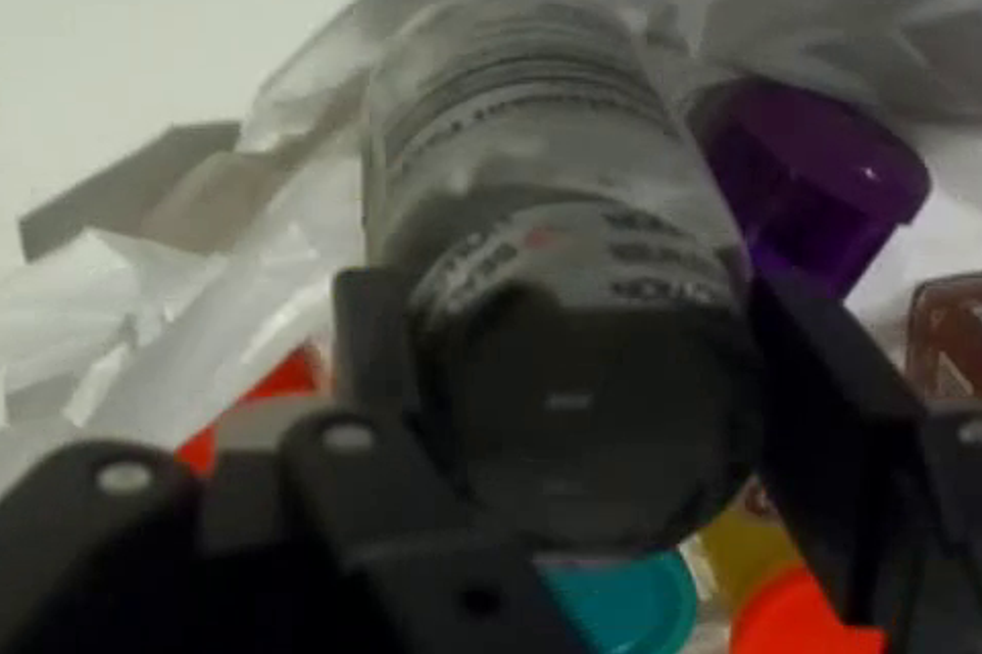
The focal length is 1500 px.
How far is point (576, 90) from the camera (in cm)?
18.2
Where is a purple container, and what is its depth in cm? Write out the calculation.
Pixel: (825, 178)
Opposite edges: (705, 110), (885, 241)
Size in pixels = √((885 − 705)² + (241 − 110)²) = 223 px
Physical size ≈ 4.9 cm
Depth = focal length × physical size / size in pixels = 1500 × 4.9 / 223 = 33.0 cm
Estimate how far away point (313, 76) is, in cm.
34.0
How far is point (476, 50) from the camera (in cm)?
19.5
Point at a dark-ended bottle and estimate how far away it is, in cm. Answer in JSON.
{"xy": [544, 205], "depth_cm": 16.1}
